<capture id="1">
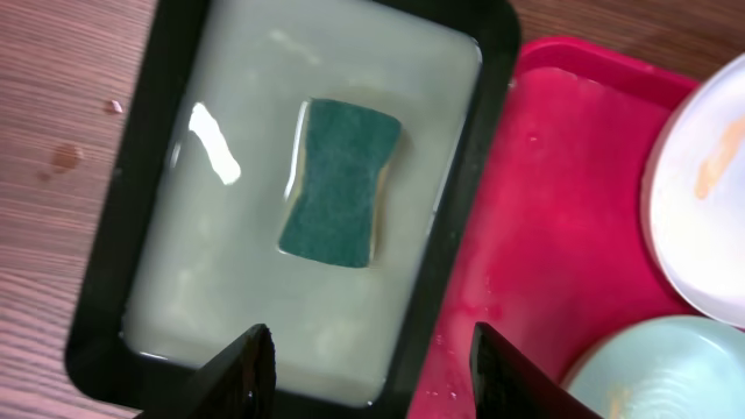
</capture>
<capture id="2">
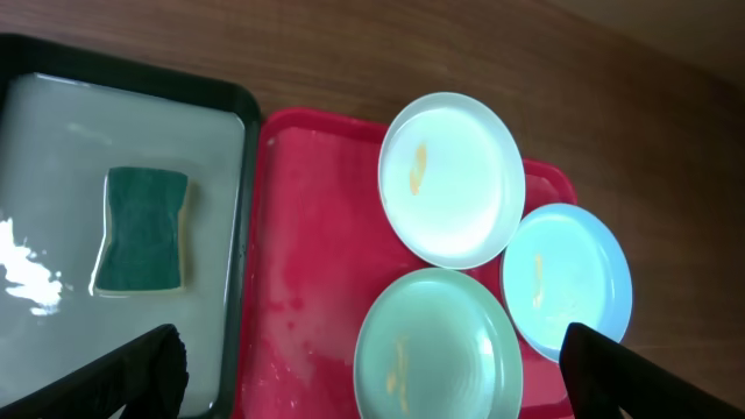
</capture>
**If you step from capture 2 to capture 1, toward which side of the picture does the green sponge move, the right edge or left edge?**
right edge

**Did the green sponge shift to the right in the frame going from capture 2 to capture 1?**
yes

